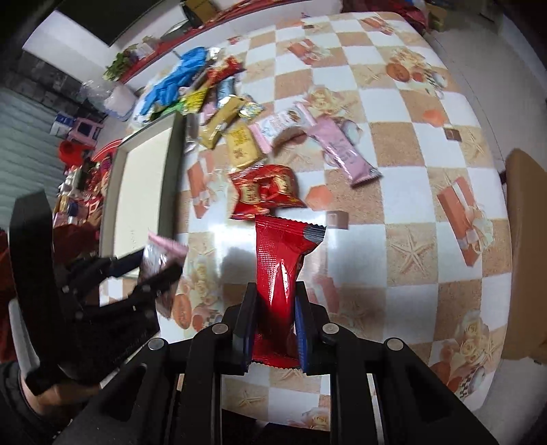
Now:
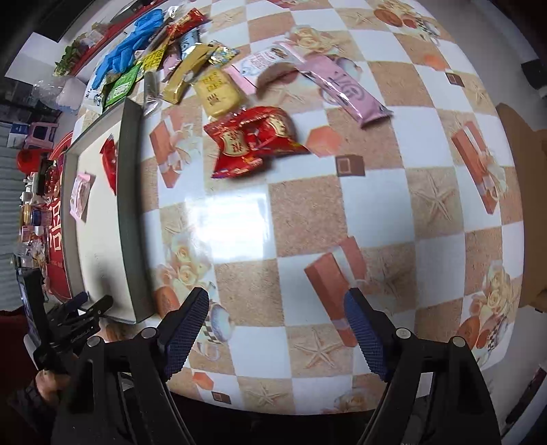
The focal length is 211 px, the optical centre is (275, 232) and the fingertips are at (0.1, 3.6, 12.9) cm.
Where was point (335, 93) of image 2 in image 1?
[332, 157]
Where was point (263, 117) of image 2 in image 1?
[271, 176]
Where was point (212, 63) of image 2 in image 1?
[241, 116]
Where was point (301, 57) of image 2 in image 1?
[312, 119]
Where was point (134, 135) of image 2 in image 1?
[175, 168]
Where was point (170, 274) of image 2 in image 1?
[189, 285]
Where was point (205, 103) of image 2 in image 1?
[231, 155]
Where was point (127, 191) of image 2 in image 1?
[165, 215]
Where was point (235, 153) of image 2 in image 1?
[250, 202]
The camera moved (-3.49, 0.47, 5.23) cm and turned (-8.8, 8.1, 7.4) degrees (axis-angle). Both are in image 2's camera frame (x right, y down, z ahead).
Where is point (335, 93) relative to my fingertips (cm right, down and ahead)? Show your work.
Match in image 1: (332, 157)
Lens distortion: too large to triangulate
Estimated depth ≈ 15.9 cm
Right of the camera ≈ 5.5 cm
Down from the camera ≈ -12.9 cm
From the fingertips = (right, down, depth) - fingertips = (5.5, -12.9, 15.9) - (0.1, 3.6, 12.9) = (5.4, -16.5, 3.0) cm
Between the fingers? no
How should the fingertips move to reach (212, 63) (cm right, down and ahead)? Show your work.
Match in image 1: (241, 116)
Lens distortion: too large to triangulate
Estimated depth ≈ 18.9 cm
Right of the camera ≈ -7.9 cm
Down from the camera ≈ -20.9 cm
From the fingertips = (right, down, depth) - fingertips = (-7.9, -20.9, 18.9) - (0.1, 3.6, 12.9) = (-8.0, -24.5, 6.0) cm
Between the fingers? no
